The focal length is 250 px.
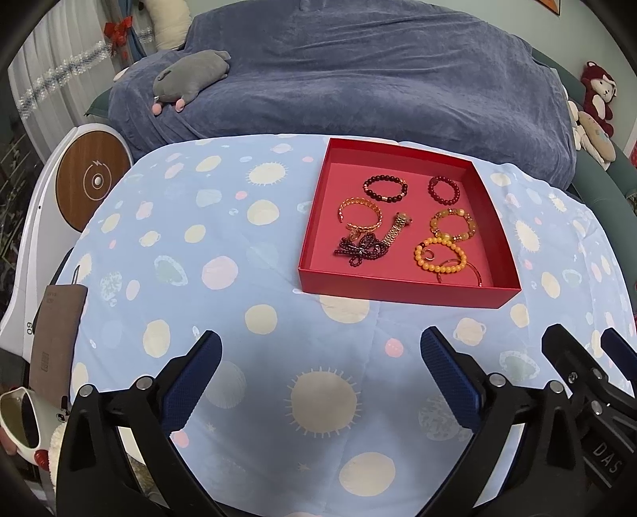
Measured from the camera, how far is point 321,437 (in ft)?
0.579

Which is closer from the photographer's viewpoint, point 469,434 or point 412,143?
point 469,434

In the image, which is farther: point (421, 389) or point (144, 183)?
point (144, 183)

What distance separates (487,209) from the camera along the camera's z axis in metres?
0.277

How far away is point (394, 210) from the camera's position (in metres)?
0.325

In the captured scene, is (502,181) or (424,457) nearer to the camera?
(424,457)

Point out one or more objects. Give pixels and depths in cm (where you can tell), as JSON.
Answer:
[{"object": "grey plush", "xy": [191, 77], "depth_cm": 73.4}, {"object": "blue blanket", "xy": [358, 71], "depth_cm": 84.5}, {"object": "red bead bracelet", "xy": [444, 190]}, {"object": "dark bead string", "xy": [356, 249]}, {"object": "gold watch", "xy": [397, 228], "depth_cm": 30.1}, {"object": "dark bead bracelet", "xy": [385, 187]}]

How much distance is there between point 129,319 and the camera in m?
0.237

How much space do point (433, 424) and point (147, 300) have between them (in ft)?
1.155

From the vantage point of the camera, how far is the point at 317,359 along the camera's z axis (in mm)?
219

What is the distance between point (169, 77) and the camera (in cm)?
67.8

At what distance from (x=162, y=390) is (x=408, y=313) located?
0.763ft

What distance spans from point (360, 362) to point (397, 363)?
36mm

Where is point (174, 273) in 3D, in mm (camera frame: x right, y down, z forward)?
(-186, 19, 275)

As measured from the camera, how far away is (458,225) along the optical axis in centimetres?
30.8

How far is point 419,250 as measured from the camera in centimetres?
27.9

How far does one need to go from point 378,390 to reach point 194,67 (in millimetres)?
1268

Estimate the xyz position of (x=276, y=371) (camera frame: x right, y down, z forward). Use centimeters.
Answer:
(-4.0, 10.7, 21.3)
